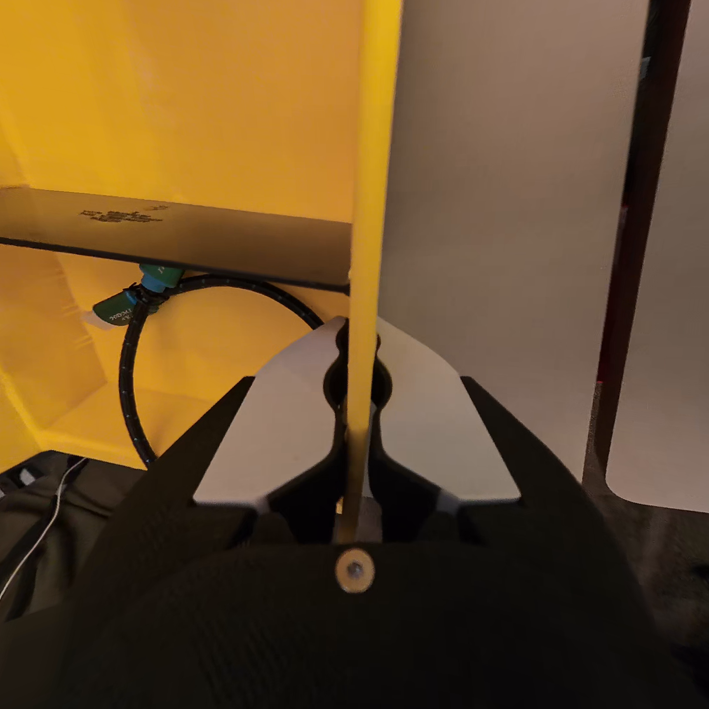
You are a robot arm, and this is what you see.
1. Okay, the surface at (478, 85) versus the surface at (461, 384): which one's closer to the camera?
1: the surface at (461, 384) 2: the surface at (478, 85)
1
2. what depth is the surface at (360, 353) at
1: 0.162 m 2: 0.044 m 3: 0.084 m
3
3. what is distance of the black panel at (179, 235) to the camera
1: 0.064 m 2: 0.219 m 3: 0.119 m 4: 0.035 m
3
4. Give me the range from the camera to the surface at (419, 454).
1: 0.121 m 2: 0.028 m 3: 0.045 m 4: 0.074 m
4
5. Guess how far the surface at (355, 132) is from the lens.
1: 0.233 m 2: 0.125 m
2
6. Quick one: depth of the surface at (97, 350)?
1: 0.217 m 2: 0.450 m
1
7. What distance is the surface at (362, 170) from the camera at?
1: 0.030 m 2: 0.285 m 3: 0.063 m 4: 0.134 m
3
